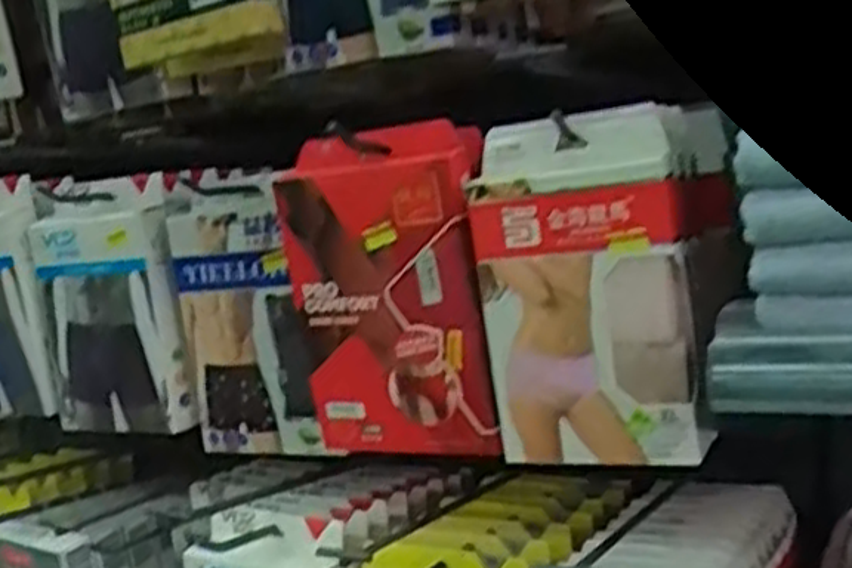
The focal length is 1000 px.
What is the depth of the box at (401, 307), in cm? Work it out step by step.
Edge pixels: (374, 129), (397, 454)
True size ≈ 20.8 cm
Size in pixels = √((397 - 374)² + (454 - 129)²) = 326 px
Distance from the camera = focal length × true size / size in pixels = 1000 × 20.8 / 326 = 63.8 cm
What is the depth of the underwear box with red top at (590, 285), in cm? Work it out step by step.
Edge pixels: (608, 107), (608, 465)
True size ≈ 20.3 cm
Size in pixels = 465 - 107 = 358 px
Distance from the camera = focal length × true size / size in pixels = 1000 × 20.3 / 358 = 56.7 cm
